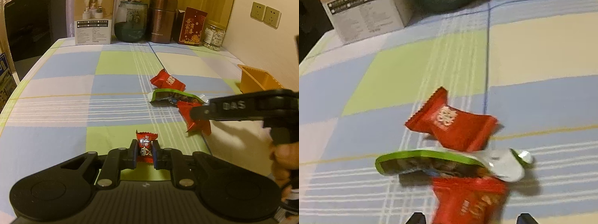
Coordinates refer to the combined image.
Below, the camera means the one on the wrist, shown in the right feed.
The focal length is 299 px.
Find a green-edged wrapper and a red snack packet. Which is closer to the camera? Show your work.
Green-edged wrapper: pixel (431, 161), depth ≈ 21.3 cm
Red snack packet: pixel (467, 211), depth ≈ 17.8 cm
Compare the depths: 17.8 < 21.3
Answer: red snack packet
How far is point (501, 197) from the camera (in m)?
0.205
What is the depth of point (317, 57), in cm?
51.0
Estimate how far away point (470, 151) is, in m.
0.235
